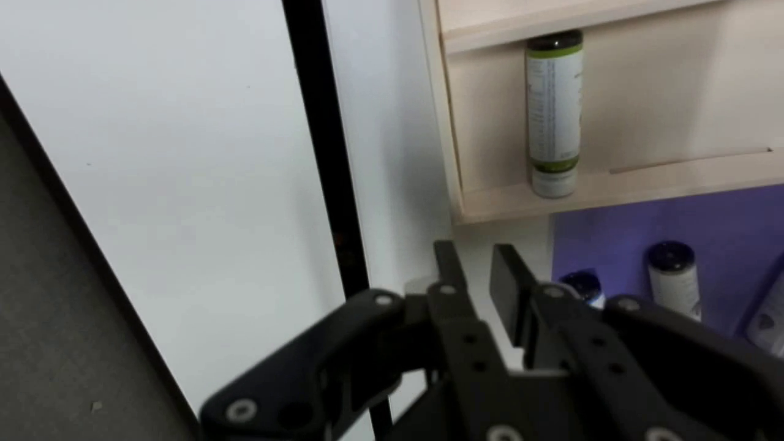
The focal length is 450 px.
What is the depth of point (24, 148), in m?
0.266
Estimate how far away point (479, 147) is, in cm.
24.2
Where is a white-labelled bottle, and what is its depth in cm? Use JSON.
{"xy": [555, 111], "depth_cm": 21.7}
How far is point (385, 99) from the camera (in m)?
0.231
